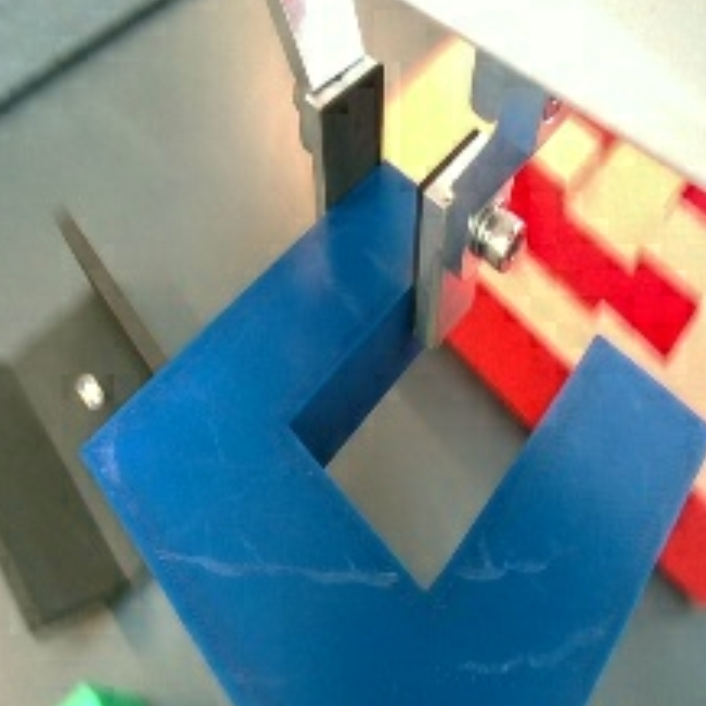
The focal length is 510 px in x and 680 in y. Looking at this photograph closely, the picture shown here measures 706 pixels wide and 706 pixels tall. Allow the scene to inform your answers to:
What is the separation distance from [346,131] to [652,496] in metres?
0.099

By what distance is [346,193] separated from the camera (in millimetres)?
148

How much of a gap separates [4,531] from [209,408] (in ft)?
0.473

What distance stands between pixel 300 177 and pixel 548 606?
0.268 metres

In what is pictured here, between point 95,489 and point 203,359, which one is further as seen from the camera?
point 95,489

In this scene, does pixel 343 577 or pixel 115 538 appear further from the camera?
pixel 115 538

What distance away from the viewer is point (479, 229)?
0.116 metres

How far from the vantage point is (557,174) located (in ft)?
0.828

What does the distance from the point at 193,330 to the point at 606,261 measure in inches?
8.59

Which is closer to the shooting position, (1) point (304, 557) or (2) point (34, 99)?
(1) point (304, 557)

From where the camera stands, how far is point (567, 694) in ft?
0.292

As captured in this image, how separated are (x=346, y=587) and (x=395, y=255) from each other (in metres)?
0.066

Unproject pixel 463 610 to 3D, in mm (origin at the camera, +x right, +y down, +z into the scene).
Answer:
(21, 37, 96)

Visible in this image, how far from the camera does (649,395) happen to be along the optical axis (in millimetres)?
117

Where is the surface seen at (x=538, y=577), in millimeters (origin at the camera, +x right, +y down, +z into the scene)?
(37, 33, 98)

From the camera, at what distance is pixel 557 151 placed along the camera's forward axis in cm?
25.8

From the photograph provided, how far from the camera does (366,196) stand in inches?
5.79

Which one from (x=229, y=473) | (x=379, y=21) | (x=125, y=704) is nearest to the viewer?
(x=229, y=473)

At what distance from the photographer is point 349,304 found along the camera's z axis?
0.130 meters

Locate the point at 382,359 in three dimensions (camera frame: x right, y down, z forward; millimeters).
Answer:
(8, 1, 132)

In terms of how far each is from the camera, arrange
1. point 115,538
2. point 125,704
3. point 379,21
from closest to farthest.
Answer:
point 125,704 → point 115,538 → point 379,21

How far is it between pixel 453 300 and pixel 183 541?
0.077 meters

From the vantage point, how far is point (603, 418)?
11.5 centimetres
